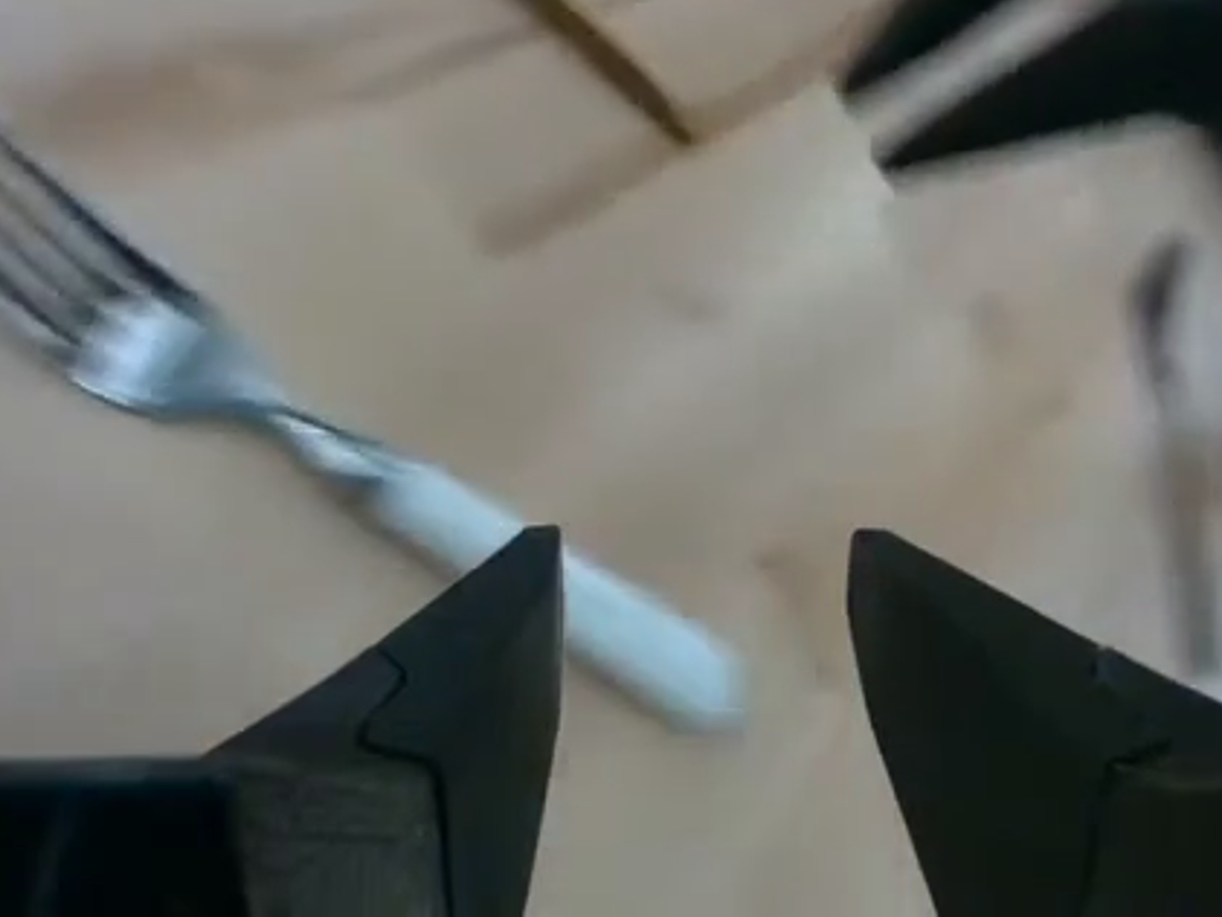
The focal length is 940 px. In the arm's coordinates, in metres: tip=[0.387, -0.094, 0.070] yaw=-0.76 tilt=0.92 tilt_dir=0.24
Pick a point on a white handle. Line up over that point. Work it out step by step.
White handle: pixel (657, 654)
Spot straight below the gripper: (425, 644)
Offset right in the image: about 0.050 m
Offset up in the image: about 0.001 m
Image right, in the arm's axes = (cos(yaw), sin(yaw)) = (cos(-0.76), sin(-0.76)) = (0.725, -0.689)
Image up, in the arm's axes = (-sin(yaw), cos(yaw)) = (0.689, 0.725)
Move = offset right * image right + offset up * image up = 0.050 * (0.725, -0.689) + 0.001 * (0.689, 0.725) = (0.037, -0.034) m
Target = tip + move = (0.387, -0.094) + (0.037, -0.034) = (0.424, -0.128) m
Distance to move = sqrt(0.037^2 + (-0.034)^2) = 0.050 m
Lined up to begin with (within 0.02 m)? 0.050 >= 0.02, so no
